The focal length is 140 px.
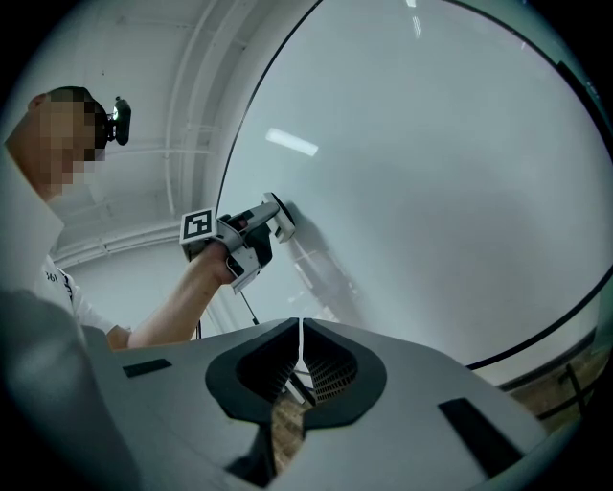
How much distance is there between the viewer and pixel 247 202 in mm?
457

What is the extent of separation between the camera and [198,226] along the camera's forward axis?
21.9 cm

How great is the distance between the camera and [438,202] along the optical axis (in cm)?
15.0

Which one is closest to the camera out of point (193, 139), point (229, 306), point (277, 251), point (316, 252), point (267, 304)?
point (316, 252)

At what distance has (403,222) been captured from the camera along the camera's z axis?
0.617ft

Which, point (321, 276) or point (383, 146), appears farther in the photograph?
point (321, 276)

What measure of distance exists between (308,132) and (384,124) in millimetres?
148

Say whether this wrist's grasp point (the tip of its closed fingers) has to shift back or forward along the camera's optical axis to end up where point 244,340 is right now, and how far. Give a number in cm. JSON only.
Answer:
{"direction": "back", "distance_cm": 4.0}

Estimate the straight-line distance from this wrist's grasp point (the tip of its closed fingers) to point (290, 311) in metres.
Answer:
0.372

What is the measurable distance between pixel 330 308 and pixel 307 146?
0.358 metres

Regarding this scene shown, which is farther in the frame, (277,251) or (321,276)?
(277,251)

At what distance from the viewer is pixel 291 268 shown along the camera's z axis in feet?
1.256

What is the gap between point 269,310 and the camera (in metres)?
0.542

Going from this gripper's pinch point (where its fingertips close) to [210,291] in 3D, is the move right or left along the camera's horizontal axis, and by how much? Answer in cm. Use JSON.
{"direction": "left", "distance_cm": 15.8}

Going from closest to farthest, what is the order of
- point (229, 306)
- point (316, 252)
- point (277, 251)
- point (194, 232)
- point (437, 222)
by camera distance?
1. point (437, 222)
2. point (194, 232)
3. point (316, 252)
4. point (277, 251)
5. point (229, 306)

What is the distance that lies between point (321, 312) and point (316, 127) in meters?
0.414

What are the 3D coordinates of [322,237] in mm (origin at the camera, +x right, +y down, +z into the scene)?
(30, -18, 293)

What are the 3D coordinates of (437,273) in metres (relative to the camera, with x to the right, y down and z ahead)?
(0.189, 0.040, 0.168)

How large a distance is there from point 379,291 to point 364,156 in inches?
8.94

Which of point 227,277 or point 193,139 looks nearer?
point 227,277

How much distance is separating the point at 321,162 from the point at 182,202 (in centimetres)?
273.9

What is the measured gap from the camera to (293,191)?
1.028 ft

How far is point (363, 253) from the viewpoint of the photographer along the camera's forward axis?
24.2 cm

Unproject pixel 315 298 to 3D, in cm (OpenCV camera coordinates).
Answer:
(2.0, 13.1, 34.9)

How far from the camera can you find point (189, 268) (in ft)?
0.682

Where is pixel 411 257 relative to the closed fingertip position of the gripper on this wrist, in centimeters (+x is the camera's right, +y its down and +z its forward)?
(16.3, -3.6, 8.4)

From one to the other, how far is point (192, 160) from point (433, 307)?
259.4cm
